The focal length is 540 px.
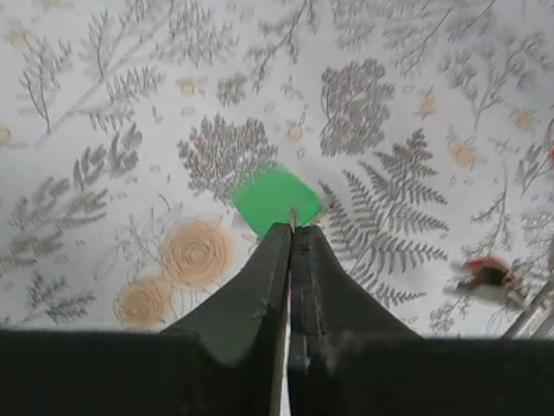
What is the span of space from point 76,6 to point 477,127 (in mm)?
276

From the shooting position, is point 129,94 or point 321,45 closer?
point 129,94

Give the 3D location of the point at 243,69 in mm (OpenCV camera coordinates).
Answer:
(-21, -88, 341)

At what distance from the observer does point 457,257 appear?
36.5cm

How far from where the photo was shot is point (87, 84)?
319mm

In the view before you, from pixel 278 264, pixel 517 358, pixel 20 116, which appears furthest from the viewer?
pixel 20 116

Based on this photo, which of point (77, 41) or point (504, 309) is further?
point (504, 309)

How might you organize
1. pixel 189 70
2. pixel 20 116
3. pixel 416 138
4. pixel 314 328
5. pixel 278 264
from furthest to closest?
pixel 416 138
pixel 189 70
pixel 20 116
pixel 278 264
pixel 314 328

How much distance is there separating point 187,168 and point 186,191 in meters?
0.014

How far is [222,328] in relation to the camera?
0.080 m

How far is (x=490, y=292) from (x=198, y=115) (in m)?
0.229

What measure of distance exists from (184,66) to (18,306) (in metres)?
0.166

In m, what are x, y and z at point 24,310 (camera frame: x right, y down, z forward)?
(-0.137, 0.055, 0.304)

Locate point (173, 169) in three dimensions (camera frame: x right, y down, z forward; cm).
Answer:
(-6.1, -2.3, 32.7)

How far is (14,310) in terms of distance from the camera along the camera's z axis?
0.992 feet

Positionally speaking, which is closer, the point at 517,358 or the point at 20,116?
the point at 517,358

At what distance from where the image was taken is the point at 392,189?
358 millimetres

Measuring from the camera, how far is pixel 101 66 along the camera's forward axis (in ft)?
1.055

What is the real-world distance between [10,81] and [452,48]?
11.38 inches

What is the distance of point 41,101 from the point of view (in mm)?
313

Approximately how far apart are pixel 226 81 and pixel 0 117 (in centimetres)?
13.1

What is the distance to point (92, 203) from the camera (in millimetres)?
315

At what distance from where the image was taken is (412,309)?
35.5cm
